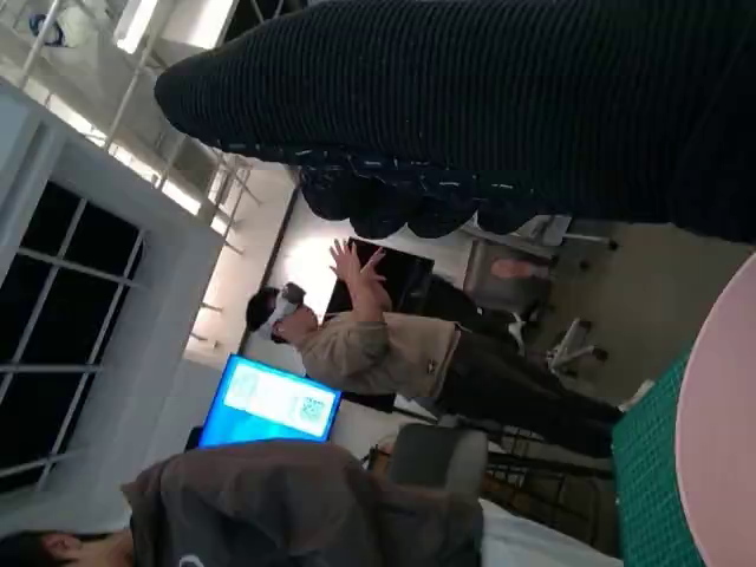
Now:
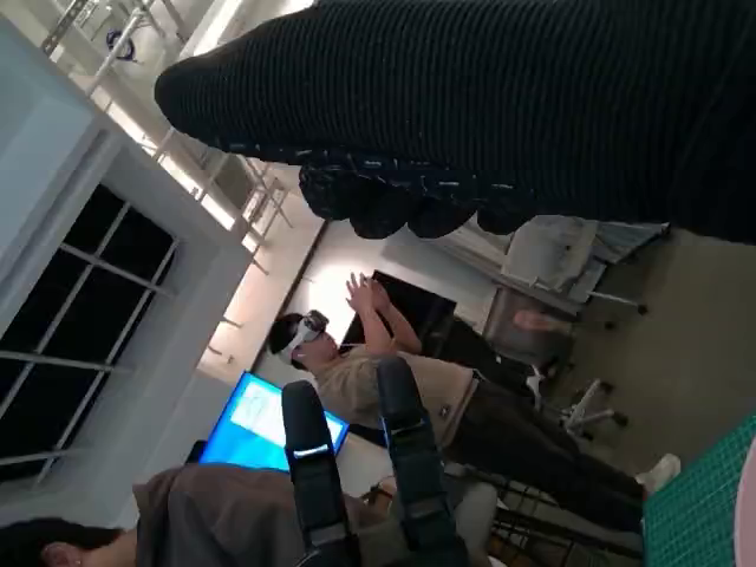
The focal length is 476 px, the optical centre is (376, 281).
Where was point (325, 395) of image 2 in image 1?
[310, 365]
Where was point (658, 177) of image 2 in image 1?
on the gripper
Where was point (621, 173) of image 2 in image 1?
on the gripper
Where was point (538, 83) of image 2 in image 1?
on the gripper
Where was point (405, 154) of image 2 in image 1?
on the gripper
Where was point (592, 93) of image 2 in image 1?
on the gripper
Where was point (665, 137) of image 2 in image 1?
on the gripper
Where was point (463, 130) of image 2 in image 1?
on the gripper
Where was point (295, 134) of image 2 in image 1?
on the gripper
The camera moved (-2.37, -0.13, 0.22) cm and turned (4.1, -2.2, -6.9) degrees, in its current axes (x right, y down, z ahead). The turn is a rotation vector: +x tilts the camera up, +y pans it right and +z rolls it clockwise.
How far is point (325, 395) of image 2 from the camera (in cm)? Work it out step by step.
In image 1: (310, 365)
Lens distortion: small
Without the rotation = (310, 365) rotated by (-4.1, 2.2, 6.9) degrees = (316, 392)
Shift in x = 316 − 325 = -9 px, too small to triangulate
Estimated depth ≈ 133.4 cm
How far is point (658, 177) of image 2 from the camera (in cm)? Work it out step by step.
In image 1: it moves with the camera, so can't triangulate
Estimated depth ≈ 7.1 cm
